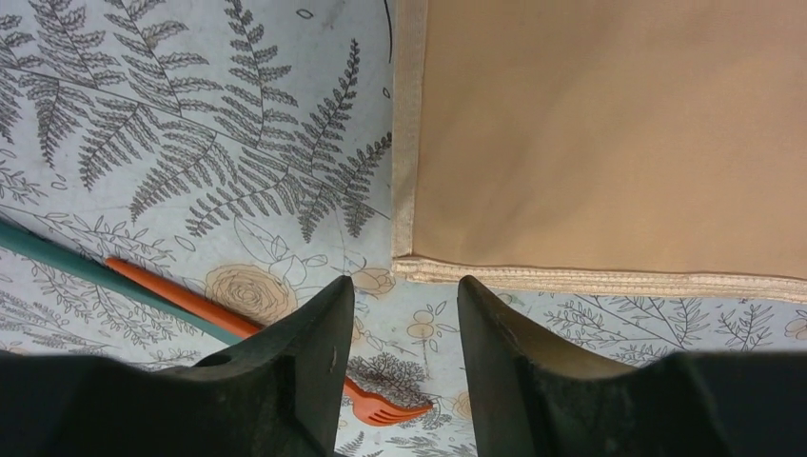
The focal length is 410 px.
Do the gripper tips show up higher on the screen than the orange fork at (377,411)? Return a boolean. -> true
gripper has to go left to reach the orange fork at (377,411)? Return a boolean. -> true
